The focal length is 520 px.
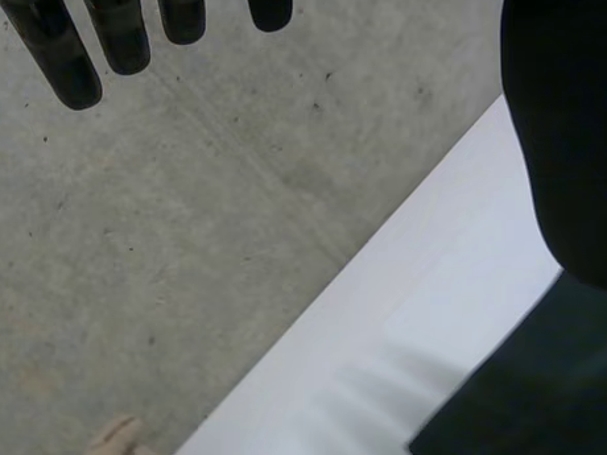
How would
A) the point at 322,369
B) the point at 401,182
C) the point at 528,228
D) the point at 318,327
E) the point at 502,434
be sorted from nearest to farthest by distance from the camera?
the point at 502,434
the point at 528,228
the point at 322,369
the point at 318,327
the point at 401,182

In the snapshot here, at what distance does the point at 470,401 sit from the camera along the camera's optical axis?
270 mm

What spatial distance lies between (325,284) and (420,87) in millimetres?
263

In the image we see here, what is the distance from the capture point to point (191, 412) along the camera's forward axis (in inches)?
21.27

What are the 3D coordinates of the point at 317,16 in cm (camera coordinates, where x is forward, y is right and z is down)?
(59.0, 1.5, -24.1)

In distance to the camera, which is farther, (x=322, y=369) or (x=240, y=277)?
(x=240, y=277)

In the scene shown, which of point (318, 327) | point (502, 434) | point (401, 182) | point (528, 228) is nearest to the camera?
point (502, 434)

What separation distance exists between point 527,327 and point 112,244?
0.395 meters

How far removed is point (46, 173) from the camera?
0.500 metres

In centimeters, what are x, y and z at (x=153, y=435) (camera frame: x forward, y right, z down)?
(52.8, -15.5, 21.6)

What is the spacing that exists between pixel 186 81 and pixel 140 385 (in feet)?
1.056

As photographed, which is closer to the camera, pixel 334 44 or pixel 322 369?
pixel 322 369

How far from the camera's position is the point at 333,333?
1.534 feet

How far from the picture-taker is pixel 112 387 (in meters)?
0.517

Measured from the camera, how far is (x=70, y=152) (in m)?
0.508

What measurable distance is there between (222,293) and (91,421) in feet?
0.596

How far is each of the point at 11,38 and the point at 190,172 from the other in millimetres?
216

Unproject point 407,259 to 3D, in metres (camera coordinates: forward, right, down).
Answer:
(0.474, 0.093, 0.029)

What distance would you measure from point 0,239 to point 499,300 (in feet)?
1.463

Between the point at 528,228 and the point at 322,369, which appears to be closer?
the point at 528,228

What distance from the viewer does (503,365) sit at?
27.1cm

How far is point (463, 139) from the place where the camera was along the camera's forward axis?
2.066 feet

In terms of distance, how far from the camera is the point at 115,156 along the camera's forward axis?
521 millimetres
